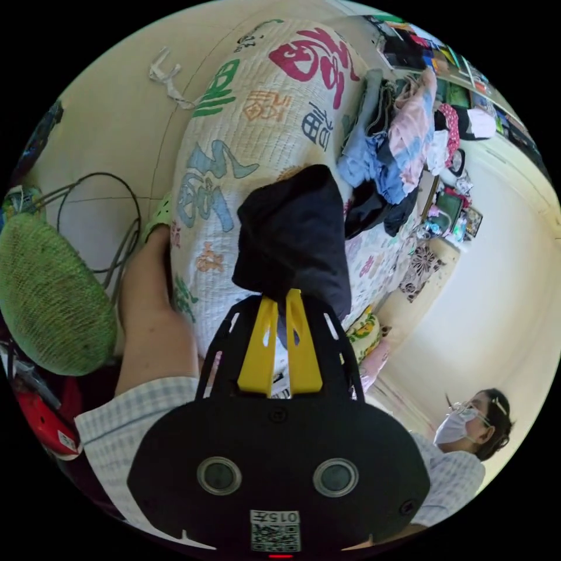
> Work out how far pixel (378, 245) is from the camera's viewpoint. (in metres)
0.70 meters
> Please determine whether pixel (283, 157) is closer to the camera than pixel (394, 342). Yes or no?
yes
> Given pixel (378, 319) and pixel (394, 266), return the one farther from the camera.
pixel (378, 319)
